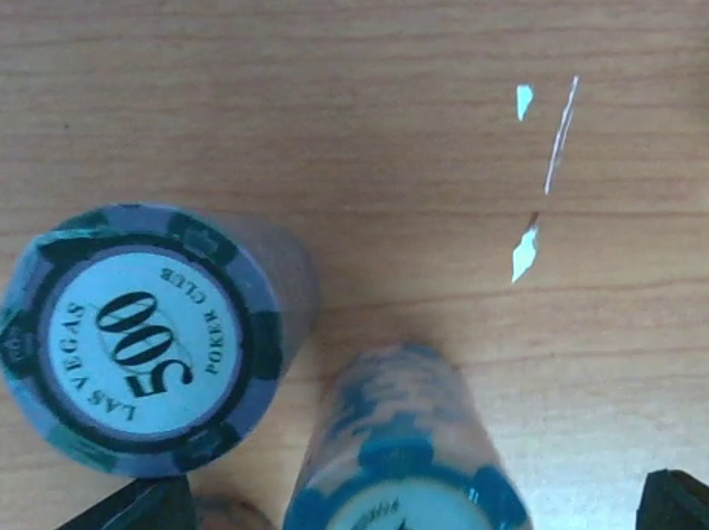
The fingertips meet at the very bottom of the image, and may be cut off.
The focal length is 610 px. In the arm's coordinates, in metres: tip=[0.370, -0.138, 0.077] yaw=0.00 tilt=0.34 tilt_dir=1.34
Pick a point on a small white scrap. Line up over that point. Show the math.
Small white scrap: pixel (523, 93)
Going straight down, the gripper lands at: (417, 508)
Error right in the picture ≈ 0.033 m
Error up in the picture ≈ 0.077 m
Picture right, in the arm's axes = (cos(yaw), sin(yaw)) = (cos(0.00), sin(0.00)) = (1.000, 0.000)
Picture up, in the arm's axes = (-sin(yaw), cos(yaw)) = (0.000, 1.000)
Move = error right · picture right + error up · picture up = 0.033 · (1.000, 0.000) + 0.077 · (0.000, 1.000) = (0.033, 0.077) m
Goal = tip + move = (0.370, -0.138) + (0.033, 0.077) = (0.403, -0.061) m
Length of the move = √(0.033² + 0.077²) = 0.084 m
Already lined up (within 0.02 m)? 0.084 ≥ 0.02, so no
